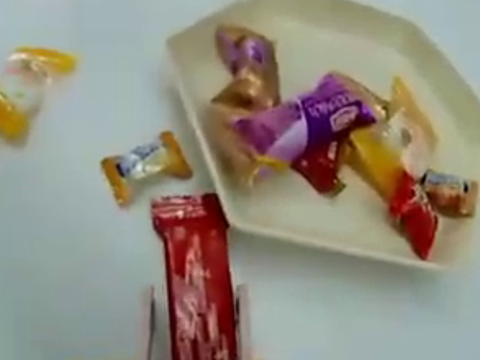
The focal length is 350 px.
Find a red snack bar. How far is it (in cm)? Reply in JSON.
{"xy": [187, 221], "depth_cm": 15.4}
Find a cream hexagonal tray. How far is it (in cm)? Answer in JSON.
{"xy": [323, 33], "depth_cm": 22.3}
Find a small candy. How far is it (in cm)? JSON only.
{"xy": [154, 159], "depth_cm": 17.3}
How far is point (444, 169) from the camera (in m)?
0.172
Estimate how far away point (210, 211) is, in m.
0.156
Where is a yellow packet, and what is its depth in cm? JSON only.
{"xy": [5, 103], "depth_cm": 17.8}
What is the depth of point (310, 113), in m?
0.149
